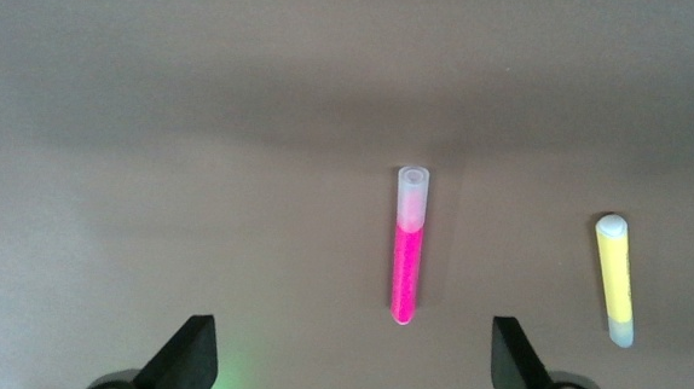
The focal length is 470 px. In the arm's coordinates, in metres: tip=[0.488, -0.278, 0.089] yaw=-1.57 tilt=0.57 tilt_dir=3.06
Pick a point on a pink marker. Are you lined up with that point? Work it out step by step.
Pink marker: at (412, 178)
Going straight down, the gripper lands at: (371, 172)
Gap right in the picture ≈ 0.022 m
Gap up in the picture ≈ 0.000 m
Picture right, in the arm's axes = (cos(yaw), sin(yaw)) = (cos(-1.57), sin(-1.57)) = (0.001, -1.000)
Picture up, in the arm's axes = (-sin(yaw), cos(yaw)) = (1.000, 0.001)
Move = gap right × picture right + gap up × picture up = 0.022 × (0.001, -1.000) + 0.000 × (1.000, 0.001) = (0.000, -0.022) m
New position = tip + move = (0.488, -0.278) + (0.000, -0.022) = (0.488, -0.300) m
Length of the move = √(0.000² + (-0.022)²) = 0.022 m
Lined up (within 0.02 m)? 0.022 ≥ 0.02, so no
